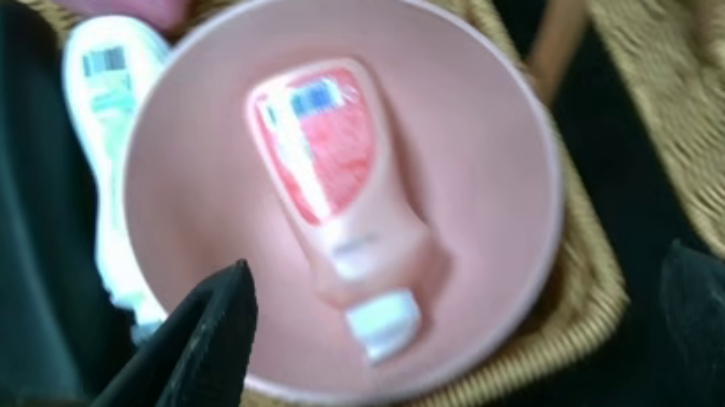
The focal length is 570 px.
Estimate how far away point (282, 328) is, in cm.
20.8
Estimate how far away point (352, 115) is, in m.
0.222
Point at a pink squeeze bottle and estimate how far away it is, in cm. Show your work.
Pixel: (313, 108)
Edge pixels: (297, 67), (405, 346)
Size in the image = √((405 − 297)² + (346 − 67)²) = 299 px
Actual size ≈ 11.5 cm
Distance = focal length × actual size ÷ size in the image = 570 × 11.5 ÷ 299 = 21.9 cm
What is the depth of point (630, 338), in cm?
27.2
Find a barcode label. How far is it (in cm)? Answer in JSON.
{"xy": [101, 61], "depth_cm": 23.8}
